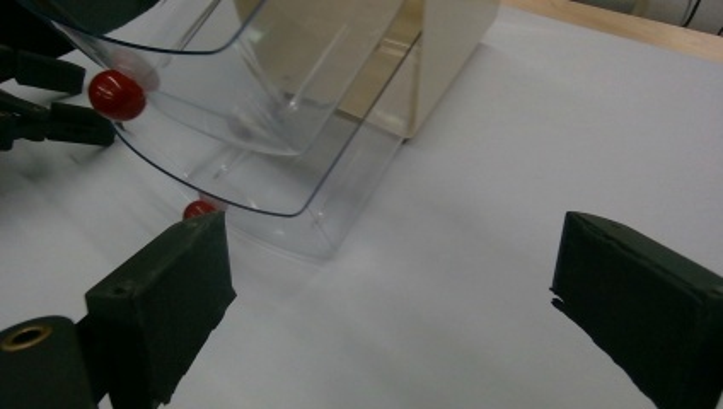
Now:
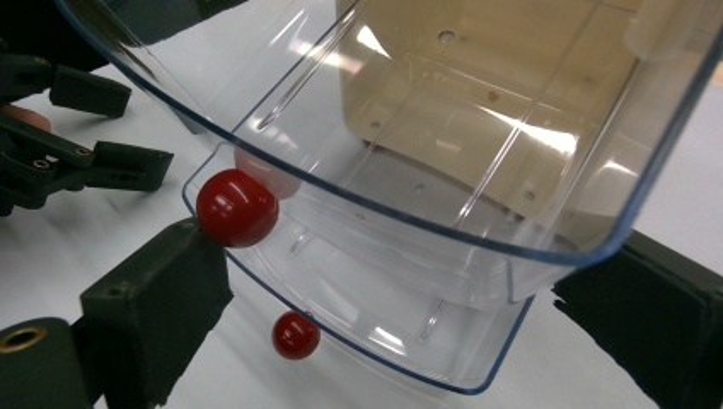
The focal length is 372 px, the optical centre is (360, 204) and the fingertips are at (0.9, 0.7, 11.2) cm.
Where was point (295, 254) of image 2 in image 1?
[218, 179]
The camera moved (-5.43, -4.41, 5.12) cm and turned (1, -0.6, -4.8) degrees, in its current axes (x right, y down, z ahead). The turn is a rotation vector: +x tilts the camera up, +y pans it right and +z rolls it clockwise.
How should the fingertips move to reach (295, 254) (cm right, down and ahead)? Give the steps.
Match in image 1: (218, 179)
Lens distortion: small
Without the rotation = (218, 179) rotated by (-1, 0.6, 4.8) degrees = (225, 174)
Shift in y = 174 - 254 = -80 px
Pixels from centre = 174 - 204 = -30 px
Depth = (focal length * move down - pixels from centre * move ahead) / shift = (372 * (-4.41) - (-30) * 5.12) / (-80) = (-1640.52 - (-153.6)) / (-80) = -1486.92 / (-80) = 18.6 cm
Right of the camera = (x - centre x) * depth / focal length = (295 - 360) * 18.6 / 372 = -3.2 cm
Down from the camera = (y - centre y) * depth / focal length = (254 - 204) * 18.6 / 372 = 2.5 cm
From the fingertips = (right, down, depth) - fingertips = (-3.2, 2.5, 18.6) - (0.9, 0.7, 11.2) = (-4.1, 1.8, 7.4) cm
Would closing now pinch that exact spot? no
